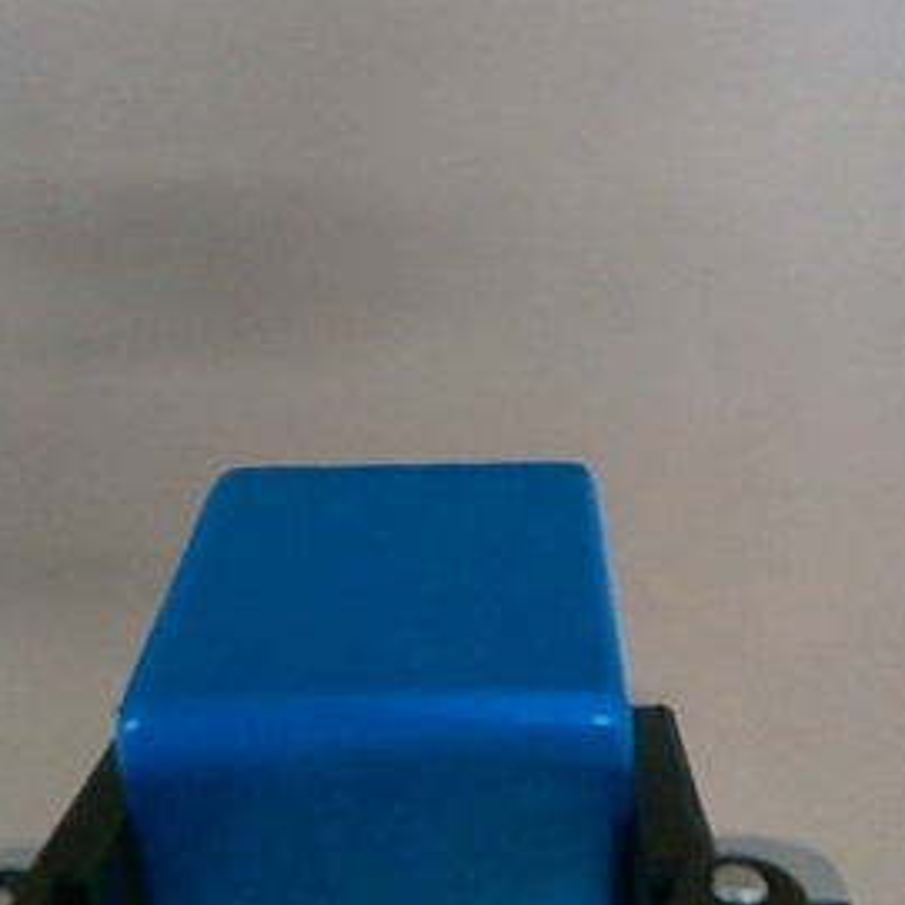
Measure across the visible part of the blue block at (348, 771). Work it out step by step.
Actual size ≈ 5.0 cm
Edges: (121, 771), (629, 771)
Size in the image = 629 − 121 = 508 px
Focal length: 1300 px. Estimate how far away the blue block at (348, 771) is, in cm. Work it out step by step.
Distance from the camera = focal length × actual size ÷ size in the image = 1300 × 5.0 ÷ 508 = 12.8 cm
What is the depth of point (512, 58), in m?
0.361
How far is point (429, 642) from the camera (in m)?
0.134
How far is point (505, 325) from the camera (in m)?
0.393
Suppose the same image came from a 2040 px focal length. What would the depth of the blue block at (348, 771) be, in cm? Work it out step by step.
Distance from the camera = focal length × actual size ÷ size in the image = 2040 × 5.0 ÷ 508 = 20.1 cm
